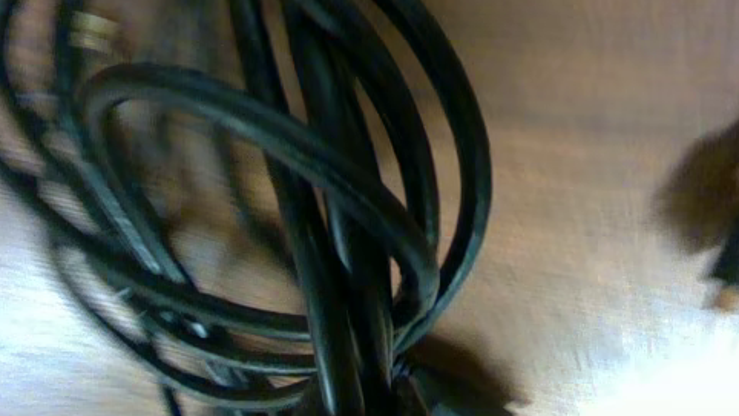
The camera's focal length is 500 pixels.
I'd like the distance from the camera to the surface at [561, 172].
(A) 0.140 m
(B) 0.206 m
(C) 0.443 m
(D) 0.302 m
A
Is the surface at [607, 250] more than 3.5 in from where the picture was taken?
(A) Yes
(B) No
A
